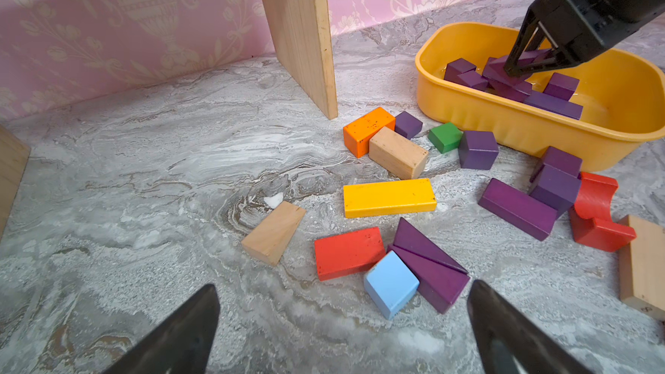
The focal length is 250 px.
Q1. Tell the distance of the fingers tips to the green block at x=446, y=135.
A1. About 9.8 inches.

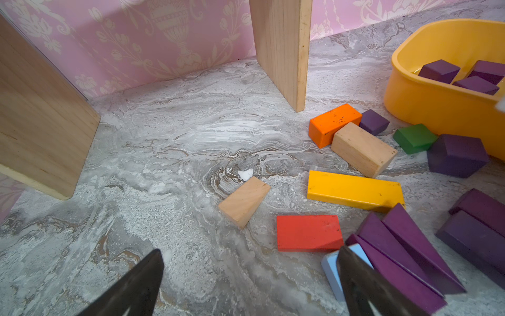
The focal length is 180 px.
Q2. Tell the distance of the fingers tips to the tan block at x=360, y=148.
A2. About 6.7 inches.

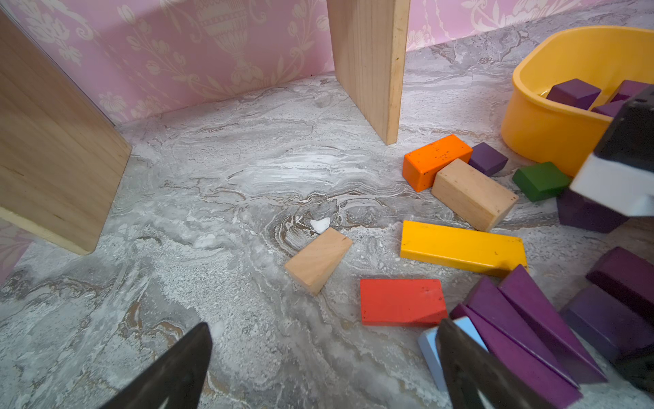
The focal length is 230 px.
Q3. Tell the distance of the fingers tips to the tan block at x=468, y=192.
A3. About 6.7 inches.

